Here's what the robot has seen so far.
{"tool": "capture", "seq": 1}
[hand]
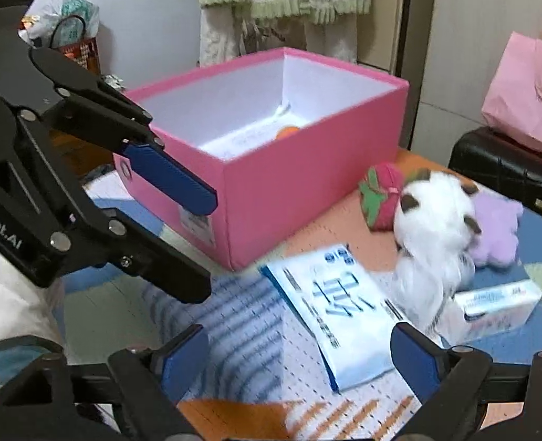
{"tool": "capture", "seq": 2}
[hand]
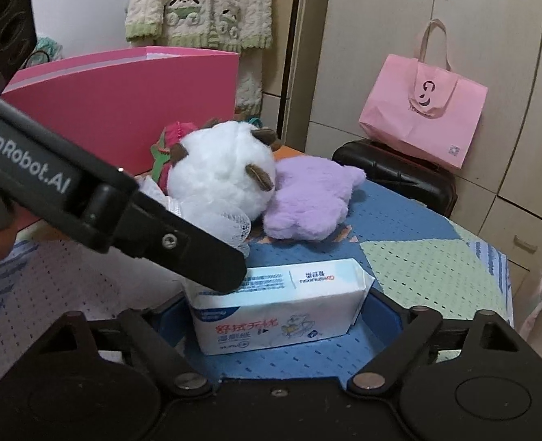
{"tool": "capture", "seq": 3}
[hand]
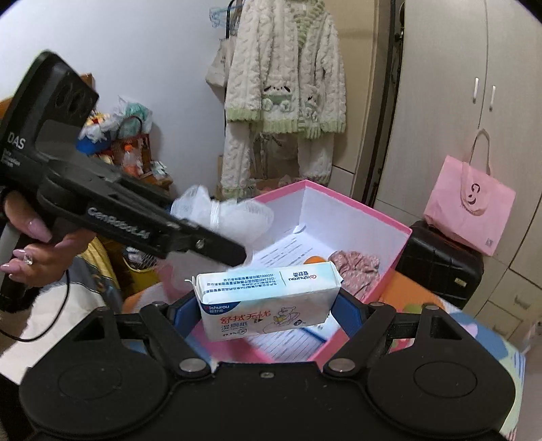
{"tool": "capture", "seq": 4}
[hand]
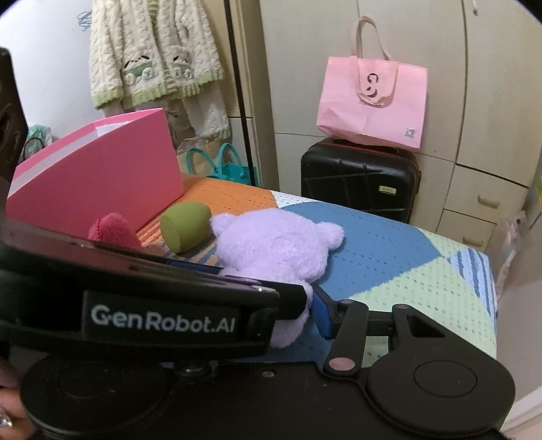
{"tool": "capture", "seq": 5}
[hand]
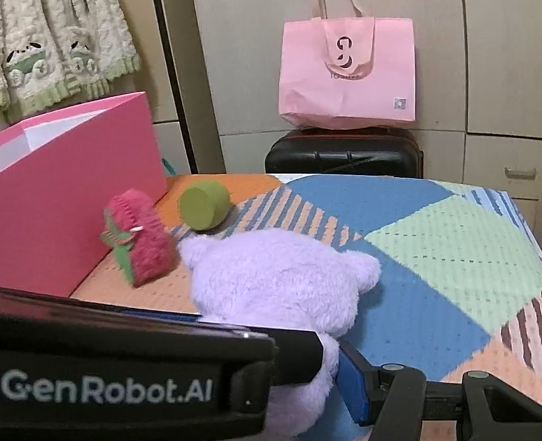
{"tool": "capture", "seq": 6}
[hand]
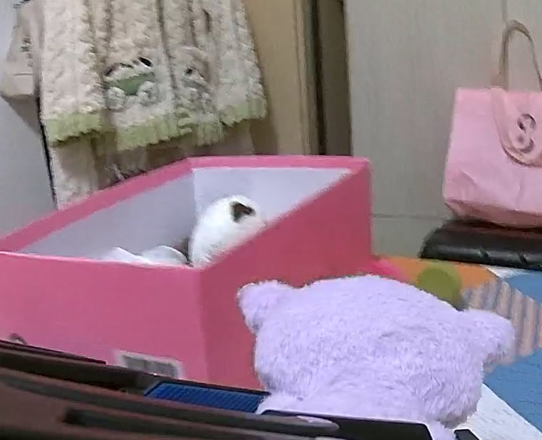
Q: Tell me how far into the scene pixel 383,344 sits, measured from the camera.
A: 14.1cm
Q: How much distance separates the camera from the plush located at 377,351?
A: 14.0cm
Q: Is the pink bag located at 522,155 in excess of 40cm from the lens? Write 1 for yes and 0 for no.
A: 1
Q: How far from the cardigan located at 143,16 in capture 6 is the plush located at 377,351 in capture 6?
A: 112.1cm
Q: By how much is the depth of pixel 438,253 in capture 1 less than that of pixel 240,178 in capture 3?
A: 77.4cm
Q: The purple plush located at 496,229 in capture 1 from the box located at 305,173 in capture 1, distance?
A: 19.3cm
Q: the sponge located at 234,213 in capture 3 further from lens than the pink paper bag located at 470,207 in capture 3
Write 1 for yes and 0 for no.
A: 0
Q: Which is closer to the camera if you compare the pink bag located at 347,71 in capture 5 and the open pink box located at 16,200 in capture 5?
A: the open pink box
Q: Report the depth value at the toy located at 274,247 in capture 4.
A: 14.4cm
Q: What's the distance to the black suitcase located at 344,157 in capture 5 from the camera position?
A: 84.6cm
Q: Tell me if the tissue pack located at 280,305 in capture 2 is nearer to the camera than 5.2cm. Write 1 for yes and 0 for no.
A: 0
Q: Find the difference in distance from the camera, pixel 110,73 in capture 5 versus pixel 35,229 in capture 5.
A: 82.6cm
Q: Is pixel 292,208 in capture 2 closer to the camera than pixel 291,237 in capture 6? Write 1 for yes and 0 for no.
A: 1
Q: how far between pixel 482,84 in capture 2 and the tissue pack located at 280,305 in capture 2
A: 92.7cm
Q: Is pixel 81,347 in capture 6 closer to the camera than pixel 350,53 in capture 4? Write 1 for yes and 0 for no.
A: 1
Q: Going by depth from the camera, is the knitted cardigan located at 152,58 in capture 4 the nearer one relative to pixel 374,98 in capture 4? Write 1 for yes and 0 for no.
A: 0
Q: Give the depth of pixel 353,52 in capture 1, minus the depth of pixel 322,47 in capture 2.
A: 40.8cm
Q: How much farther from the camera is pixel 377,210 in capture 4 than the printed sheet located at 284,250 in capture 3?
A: 24.2cm
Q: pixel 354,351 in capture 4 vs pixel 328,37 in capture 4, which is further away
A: pixel 328,37 in capture 4
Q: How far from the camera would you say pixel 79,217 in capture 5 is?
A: 27.5cm
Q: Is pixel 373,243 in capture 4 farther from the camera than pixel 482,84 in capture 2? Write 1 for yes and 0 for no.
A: 0
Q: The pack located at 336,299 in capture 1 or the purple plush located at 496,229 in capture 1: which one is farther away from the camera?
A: the purple plush
